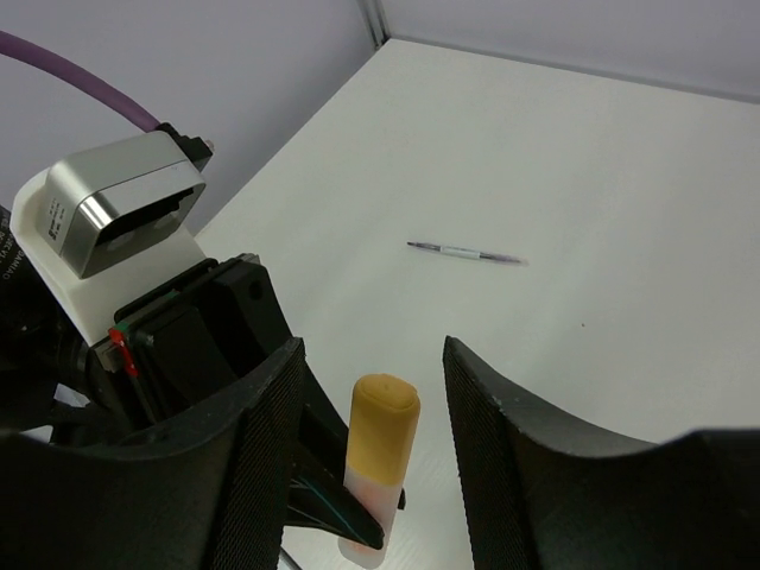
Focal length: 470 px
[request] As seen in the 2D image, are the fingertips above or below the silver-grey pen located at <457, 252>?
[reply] In the 2D image, the fingertips are below the silver-grey pen located at <457, 252>.
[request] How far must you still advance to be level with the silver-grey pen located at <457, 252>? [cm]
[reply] 30.4 cm in the pointing direction.
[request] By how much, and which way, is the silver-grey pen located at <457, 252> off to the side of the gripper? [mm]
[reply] My estimate is 98 mm right.
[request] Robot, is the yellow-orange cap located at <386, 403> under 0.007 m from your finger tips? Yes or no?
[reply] No.
